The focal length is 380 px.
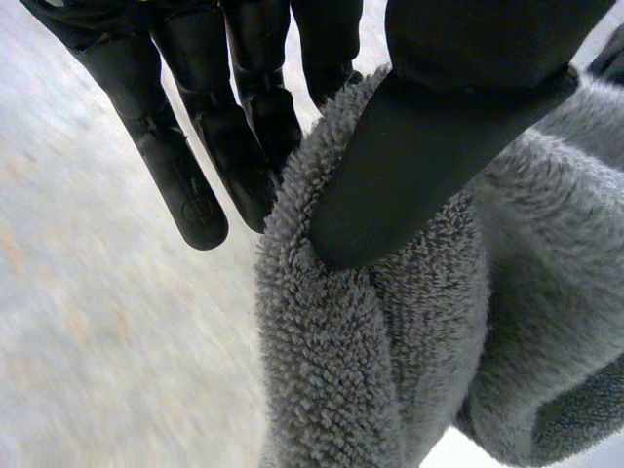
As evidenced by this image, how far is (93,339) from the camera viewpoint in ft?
1.937

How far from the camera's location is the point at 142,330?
0.608 meters

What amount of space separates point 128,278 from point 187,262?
9.7 cm

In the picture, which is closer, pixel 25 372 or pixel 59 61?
pixel 25 372

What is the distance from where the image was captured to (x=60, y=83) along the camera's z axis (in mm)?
712

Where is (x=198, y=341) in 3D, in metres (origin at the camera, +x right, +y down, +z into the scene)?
(-0.185, 0.169, 0.618)

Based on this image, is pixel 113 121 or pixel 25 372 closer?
pixel 25 372

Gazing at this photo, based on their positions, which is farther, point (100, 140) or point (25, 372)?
point (100, 140)

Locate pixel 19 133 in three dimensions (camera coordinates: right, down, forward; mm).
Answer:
(-517, -184, 667)

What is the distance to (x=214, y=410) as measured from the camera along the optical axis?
1.944 ft

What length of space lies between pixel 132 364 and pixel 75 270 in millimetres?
179

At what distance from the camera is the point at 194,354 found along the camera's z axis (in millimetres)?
611

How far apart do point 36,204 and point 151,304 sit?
26.0 centimetres

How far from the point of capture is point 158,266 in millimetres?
641

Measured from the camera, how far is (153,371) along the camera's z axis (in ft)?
1.944

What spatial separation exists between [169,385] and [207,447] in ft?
0.358

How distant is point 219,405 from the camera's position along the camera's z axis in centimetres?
59.7

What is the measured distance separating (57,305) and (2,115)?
14.34 inches

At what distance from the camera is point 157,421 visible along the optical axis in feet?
1.881

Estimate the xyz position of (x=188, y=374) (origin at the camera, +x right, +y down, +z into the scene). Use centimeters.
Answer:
(-19.6, 21.7, 60.1)
